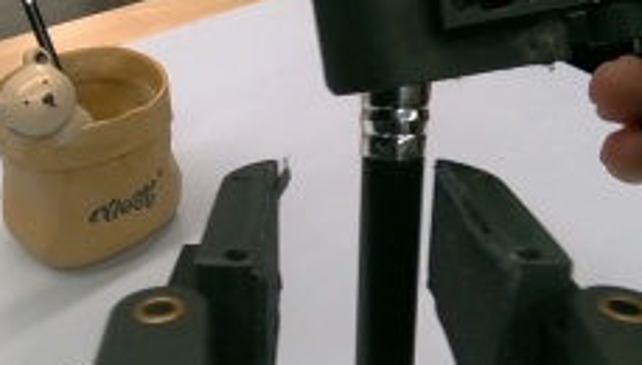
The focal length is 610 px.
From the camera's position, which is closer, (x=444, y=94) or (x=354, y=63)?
(x=354, y=63)

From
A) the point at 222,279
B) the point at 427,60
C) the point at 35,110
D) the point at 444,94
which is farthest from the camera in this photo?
the point at 444,94

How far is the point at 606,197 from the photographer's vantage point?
35.9cm

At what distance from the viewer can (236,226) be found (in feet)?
0.287

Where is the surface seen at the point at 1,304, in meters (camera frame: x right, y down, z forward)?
(-0.142, 0.054, 0.263)

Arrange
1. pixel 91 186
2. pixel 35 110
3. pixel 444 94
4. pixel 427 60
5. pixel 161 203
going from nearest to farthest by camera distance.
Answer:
1. pixel 427 60
2. pixel 35 110
3. pixel 91 186
4. pixel 161 203
5. pixel 444 94

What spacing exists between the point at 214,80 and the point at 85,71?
0.456 ft

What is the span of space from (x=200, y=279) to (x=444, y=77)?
0.166 ft

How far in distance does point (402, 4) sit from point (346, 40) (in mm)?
10

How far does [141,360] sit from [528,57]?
0.074 metres

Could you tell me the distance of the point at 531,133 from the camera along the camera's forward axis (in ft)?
1.324

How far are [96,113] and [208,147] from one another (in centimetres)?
7.6

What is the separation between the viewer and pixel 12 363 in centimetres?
24.1

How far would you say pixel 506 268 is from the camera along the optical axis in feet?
0.249

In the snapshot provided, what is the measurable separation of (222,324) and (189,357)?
15 mm

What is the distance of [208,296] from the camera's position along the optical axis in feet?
0.255

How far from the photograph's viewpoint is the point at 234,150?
36.2 cm

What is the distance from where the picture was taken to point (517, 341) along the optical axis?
7.7cm

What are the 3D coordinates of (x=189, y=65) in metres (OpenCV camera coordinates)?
(-0.095, -0.084, 0.433)

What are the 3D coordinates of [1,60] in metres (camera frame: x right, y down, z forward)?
(-0.246, -0.094, 0.452)

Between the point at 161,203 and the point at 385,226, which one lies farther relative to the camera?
the point at 161,203

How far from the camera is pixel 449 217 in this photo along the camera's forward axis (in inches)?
3.72

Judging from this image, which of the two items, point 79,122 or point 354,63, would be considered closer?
point 354,63
